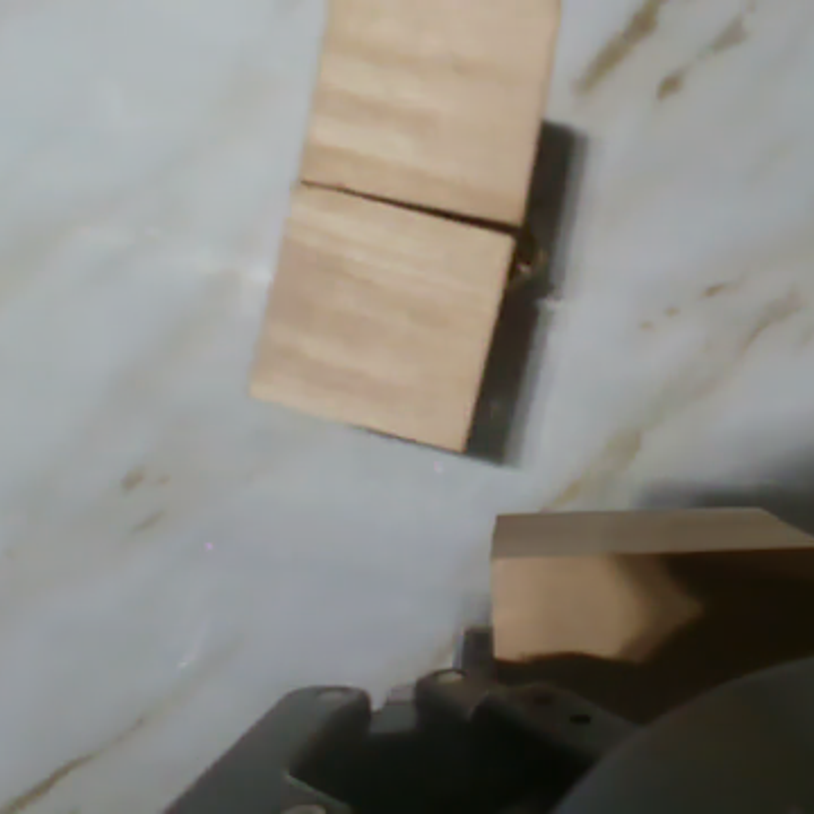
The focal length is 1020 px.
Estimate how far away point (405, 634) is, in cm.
39.2
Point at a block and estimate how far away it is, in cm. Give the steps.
Location: (390, 283)
Endpoints: (272, 290), (487, 344)
Apparent size = √((487 - 272)² + (344 - 290)²) = 222 px
Real size ≈ 5.9 cm
Distance from the camera = focal length · real size / apparent size = 1020 · 5.9 / 222 = 27.1 cm
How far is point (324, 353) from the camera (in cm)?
27.2
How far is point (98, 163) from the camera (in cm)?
38.6
